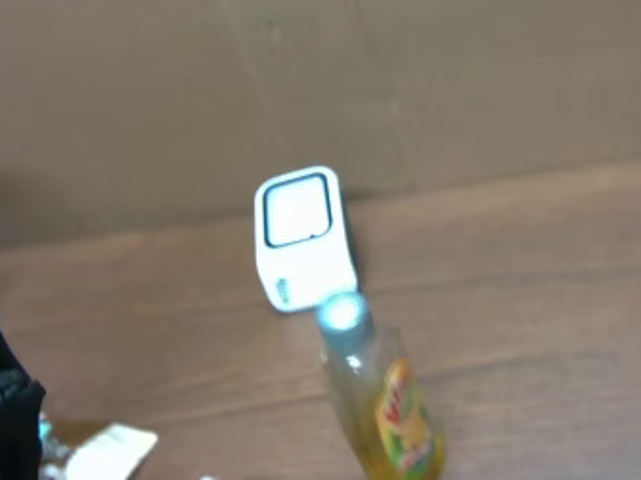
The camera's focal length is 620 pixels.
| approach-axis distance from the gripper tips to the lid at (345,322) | 21.1 cm |
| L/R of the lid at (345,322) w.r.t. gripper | left |
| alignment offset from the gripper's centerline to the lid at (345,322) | 1.4 cm to the left, then 14.6 cm down |
